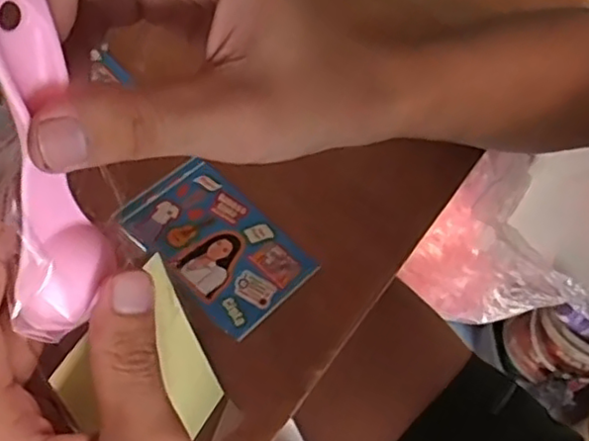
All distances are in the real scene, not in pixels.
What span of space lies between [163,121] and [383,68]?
0.085 m

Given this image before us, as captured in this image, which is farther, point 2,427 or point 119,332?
point 119,332

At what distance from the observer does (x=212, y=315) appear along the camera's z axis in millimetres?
331

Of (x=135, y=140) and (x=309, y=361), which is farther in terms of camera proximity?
(x=309, y=361)

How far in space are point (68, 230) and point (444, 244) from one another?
1.937 feet

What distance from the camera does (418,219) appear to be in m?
0.378

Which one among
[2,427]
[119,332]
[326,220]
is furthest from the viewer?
[326,220]

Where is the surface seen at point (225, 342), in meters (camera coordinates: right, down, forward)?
(-0.034, 0.061, 0.323)

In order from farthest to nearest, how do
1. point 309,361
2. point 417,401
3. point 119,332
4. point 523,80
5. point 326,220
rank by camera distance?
point 417,401
point 326,220
point 309,361
point 523,80
point 119,332

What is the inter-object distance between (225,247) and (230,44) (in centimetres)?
17.9

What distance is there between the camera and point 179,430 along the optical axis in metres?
0.202

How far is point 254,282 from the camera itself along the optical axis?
0.345 metres

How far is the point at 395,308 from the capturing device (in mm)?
489

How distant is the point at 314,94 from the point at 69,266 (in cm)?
9.3

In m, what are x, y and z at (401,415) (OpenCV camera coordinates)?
(0.077, 0.141, 0.472)

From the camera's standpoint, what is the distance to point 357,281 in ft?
1.160

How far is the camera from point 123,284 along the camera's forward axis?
20.4 centimetres

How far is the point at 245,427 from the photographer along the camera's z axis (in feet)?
0.994

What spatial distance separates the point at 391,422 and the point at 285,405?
0.185 m

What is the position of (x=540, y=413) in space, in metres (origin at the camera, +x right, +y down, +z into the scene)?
(0.200, 0.157, 0.529)

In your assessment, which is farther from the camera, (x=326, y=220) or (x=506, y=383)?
(x=506, y=383)

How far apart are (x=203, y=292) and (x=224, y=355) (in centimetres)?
3.8

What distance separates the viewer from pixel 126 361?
0.200 metres
